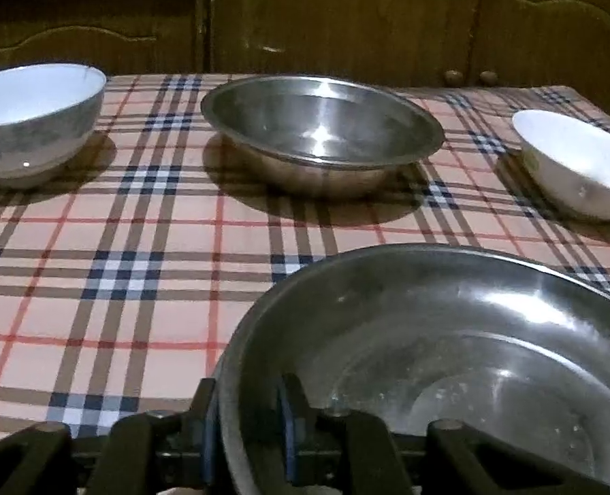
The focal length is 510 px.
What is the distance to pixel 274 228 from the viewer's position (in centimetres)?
31.4

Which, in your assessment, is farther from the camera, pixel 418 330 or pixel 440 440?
pixel 418 330

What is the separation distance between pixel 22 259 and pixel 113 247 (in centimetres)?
5.6

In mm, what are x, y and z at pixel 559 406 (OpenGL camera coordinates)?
(117, -70, -202)

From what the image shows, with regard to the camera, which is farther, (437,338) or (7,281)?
(7,281)

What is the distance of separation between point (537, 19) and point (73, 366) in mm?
762

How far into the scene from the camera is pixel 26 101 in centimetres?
34.7

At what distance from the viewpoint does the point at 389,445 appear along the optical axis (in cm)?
9.2

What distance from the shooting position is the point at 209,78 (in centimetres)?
52.9

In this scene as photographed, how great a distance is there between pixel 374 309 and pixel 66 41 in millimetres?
647

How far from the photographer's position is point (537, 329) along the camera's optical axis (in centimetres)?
23.3

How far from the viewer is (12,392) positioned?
0.194 meters

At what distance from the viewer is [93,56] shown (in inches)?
25.88

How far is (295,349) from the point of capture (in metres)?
0.195

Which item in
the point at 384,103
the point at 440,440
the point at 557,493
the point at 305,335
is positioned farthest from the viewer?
the point at 384,103

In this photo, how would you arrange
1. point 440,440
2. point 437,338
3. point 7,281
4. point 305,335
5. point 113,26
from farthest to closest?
point 113,26 → point 7,281 → point 437,338 → point 305,335 → point 440,440

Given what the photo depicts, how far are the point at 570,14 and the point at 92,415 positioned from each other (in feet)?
2.672

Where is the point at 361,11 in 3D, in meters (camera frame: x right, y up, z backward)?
(0.084, 0.328, -0.651)

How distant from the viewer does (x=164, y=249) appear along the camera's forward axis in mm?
287

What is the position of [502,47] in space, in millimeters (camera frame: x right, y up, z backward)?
(304, 302, -687)

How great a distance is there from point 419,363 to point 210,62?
591 mm

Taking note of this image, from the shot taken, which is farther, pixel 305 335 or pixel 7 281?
pixel 7 281

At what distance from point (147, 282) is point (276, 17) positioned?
0.516 m
